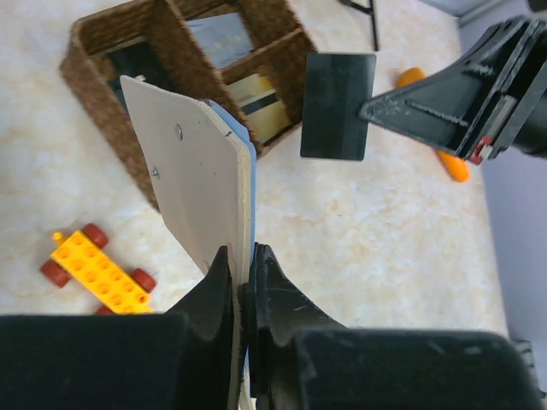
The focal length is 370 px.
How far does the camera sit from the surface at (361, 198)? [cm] 58.1 centimeters.
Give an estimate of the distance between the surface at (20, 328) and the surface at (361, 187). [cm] 57.7 centimeters.
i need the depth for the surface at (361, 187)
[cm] 58.5 centimeters.
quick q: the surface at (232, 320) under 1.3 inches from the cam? No.
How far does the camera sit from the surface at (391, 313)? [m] 0.578 meters.
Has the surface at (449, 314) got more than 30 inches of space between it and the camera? No.
